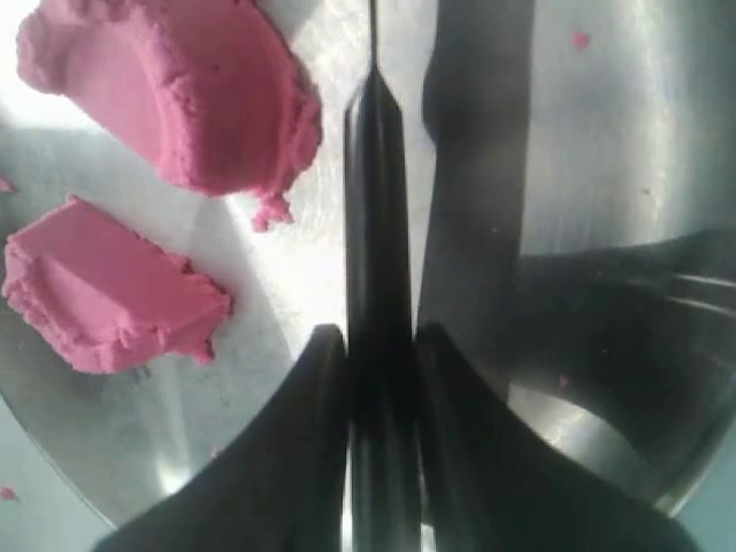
Question: Determine whether the point at (476,329) is positioned at a distance of less than 7.4 cm from the camera. (Y/N)
Answer: N

Question: how far is the point at (476,329) from the point at (538,79) in real life
Report lengths in cm.
Answer: 5.4

Question: which one is more distant the point at (554,501) or the point at (538,79)
Answer: point at (538,79)

